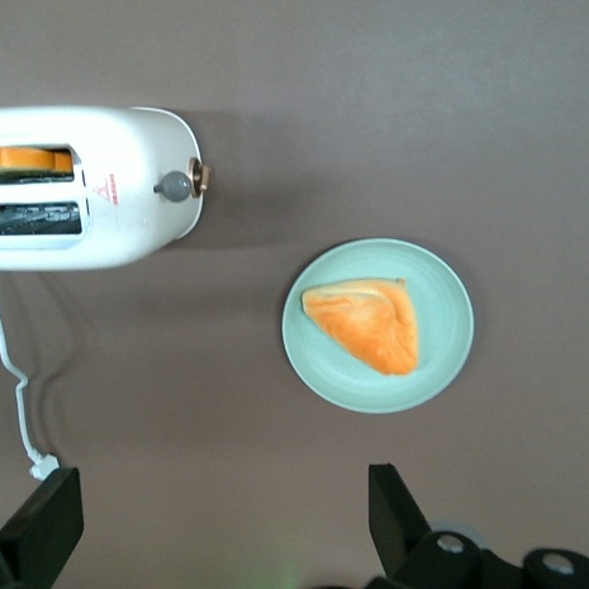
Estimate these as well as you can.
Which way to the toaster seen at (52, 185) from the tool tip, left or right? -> Left!
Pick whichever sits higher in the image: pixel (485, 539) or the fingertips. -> The fingertips.
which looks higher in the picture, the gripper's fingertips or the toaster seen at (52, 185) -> The toaster seen at (52, 185).
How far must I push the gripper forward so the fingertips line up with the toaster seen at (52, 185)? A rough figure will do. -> About 24 cm.
